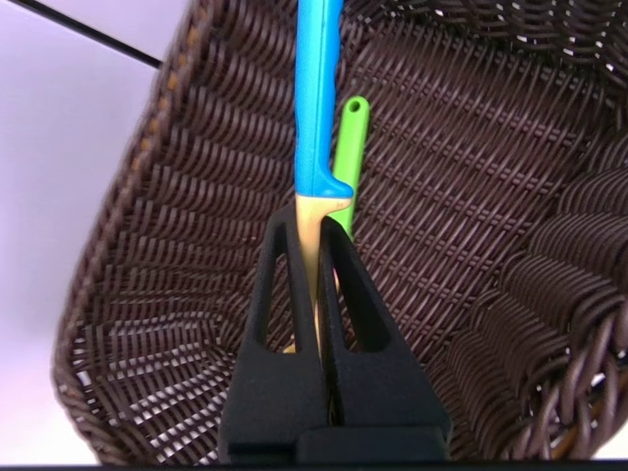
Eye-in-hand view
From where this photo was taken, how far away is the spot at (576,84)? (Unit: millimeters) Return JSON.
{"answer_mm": 191}
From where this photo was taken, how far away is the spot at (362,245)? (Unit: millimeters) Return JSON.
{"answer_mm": 238}
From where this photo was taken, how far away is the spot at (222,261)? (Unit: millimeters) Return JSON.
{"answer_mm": 260}
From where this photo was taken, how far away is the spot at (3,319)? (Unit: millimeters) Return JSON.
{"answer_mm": 200}
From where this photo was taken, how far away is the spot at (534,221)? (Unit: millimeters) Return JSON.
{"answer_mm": 201}
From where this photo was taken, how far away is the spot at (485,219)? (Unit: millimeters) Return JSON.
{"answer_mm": 210}
